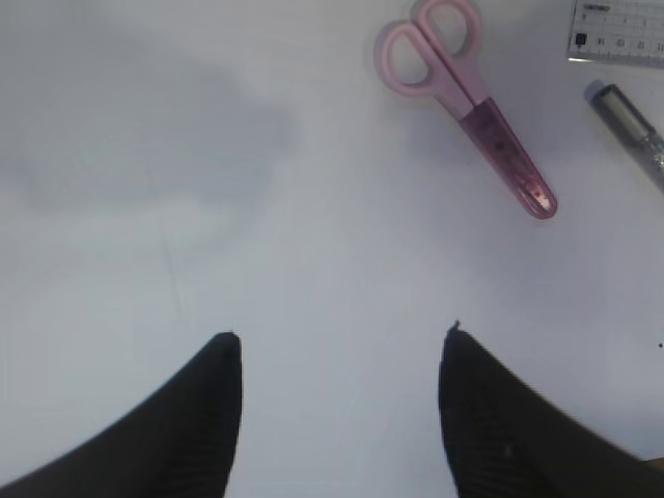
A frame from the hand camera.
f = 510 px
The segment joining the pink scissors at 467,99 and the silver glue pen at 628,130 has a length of 8.1 cm.
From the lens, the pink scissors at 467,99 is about 24.6 cm away.
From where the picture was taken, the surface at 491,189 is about 26.0 cm away.
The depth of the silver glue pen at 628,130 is 25.2 cm.
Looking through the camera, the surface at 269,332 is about 25.8 cm away.
